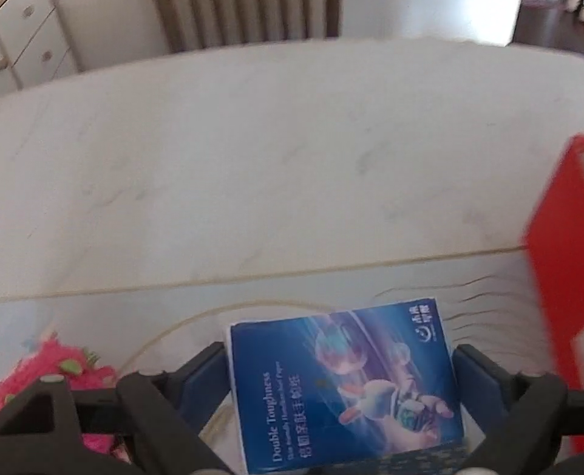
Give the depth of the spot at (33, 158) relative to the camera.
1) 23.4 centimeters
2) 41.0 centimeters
2) 41.0 centimeters
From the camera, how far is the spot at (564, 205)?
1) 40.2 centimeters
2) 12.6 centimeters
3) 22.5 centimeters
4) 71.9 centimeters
3) 22.5 centimeters
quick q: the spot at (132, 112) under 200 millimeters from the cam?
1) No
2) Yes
1) No
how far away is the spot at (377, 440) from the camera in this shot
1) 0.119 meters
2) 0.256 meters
1) 0.119 meters
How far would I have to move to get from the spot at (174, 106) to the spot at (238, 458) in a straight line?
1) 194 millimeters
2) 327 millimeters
2) 327 millimeters
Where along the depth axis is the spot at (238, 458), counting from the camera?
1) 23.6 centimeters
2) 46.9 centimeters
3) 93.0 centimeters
1) 23.6 centimeters
